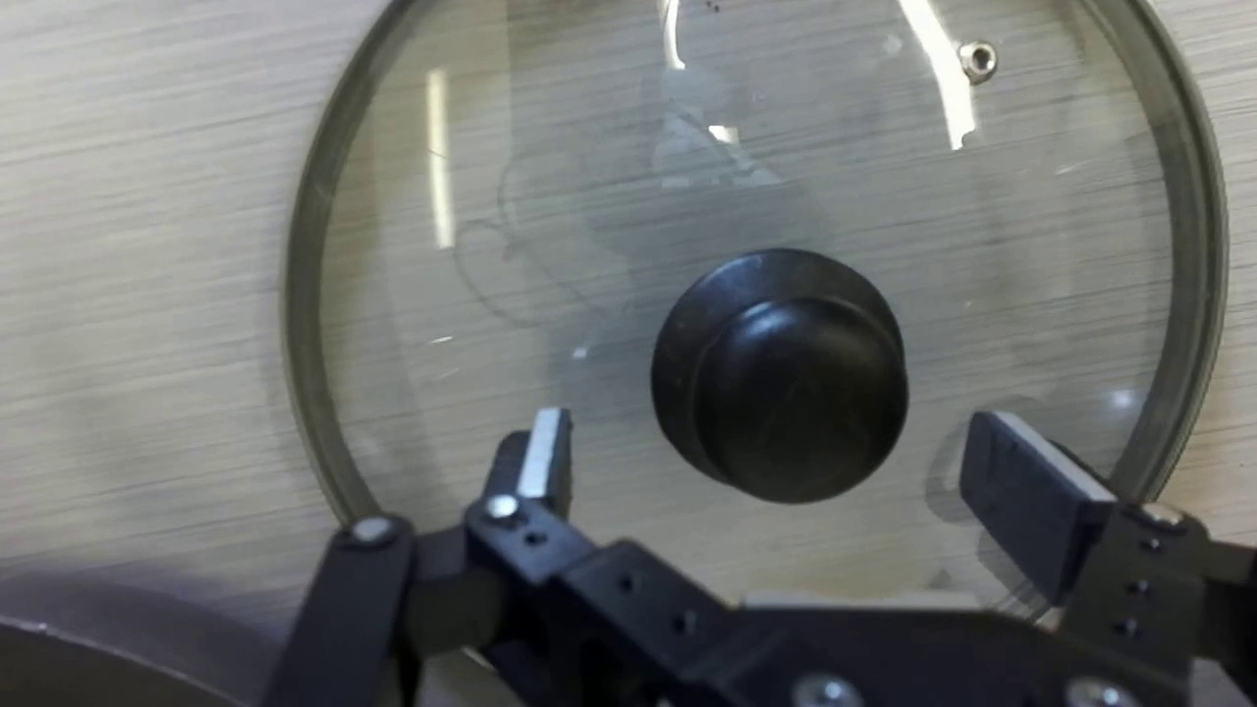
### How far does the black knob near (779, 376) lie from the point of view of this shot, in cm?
14.7 cm

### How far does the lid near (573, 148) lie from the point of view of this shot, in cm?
19.0 cm

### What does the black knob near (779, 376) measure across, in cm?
5.6 cm

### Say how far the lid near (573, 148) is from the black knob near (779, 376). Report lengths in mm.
86 mm

